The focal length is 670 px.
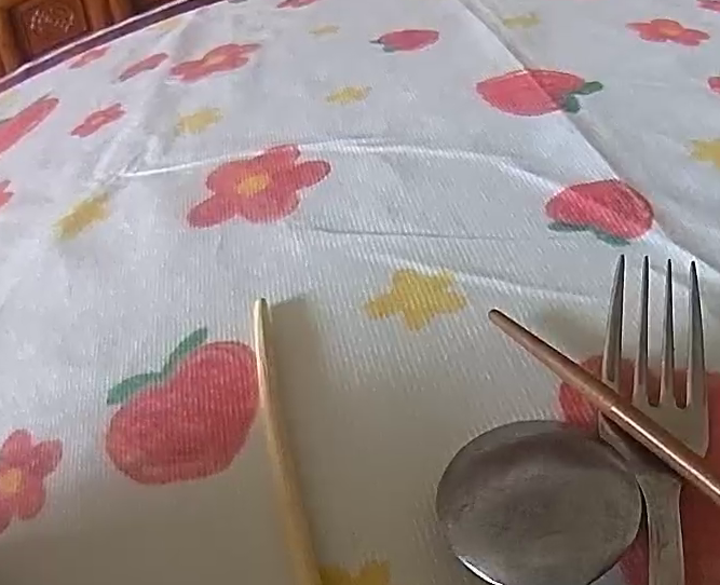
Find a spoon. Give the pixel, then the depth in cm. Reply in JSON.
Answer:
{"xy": [543, 504], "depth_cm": 12.6}

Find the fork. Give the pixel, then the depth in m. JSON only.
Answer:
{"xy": [677, 424], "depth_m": 0.140}

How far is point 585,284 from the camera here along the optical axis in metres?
0.183

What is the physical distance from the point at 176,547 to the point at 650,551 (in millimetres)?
110

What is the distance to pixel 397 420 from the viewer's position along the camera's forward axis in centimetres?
16.1

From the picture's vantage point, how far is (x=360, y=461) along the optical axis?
0.154 meters

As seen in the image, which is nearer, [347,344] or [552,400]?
[552,400]

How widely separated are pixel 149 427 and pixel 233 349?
0.108 ft

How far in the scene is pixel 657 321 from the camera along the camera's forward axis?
6.59 inches

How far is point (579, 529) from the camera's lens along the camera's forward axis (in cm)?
12.0

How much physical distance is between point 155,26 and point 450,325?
439 millimetres

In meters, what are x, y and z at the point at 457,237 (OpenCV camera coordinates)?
(0.030, -0.017, 0.208)

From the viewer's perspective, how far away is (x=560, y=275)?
188 mm

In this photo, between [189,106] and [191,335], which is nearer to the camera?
[191,335]

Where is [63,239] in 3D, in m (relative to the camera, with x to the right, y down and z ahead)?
(-0.130, -0.030, 0.270)

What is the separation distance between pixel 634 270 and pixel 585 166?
0.194ft

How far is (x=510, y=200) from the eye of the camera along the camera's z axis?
0.220m

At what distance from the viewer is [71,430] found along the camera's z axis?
0.185 metres

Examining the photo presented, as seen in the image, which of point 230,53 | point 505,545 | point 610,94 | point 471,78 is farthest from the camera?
point 230,53
